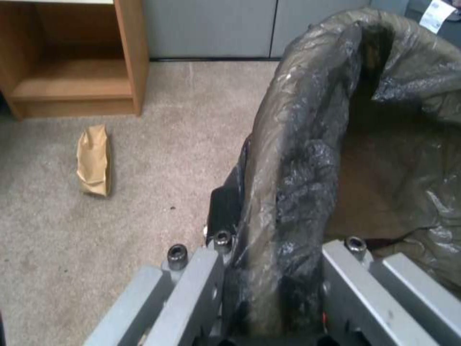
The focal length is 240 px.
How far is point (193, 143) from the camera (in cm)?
83.0
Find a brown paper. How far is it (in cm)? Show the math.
Pixel: (93, 150)
Opposite edges: (93, 126), (93, 193)
Apparent size = 193 - 126 = 67 px
Physical size ≈ 19.4 cm
Depth = focal length * physical size / apparent size = 240 * 19.4 / 67 = 69.5 cm
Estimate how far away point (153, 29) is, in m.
1.04
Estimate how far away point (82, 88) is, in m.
0.84
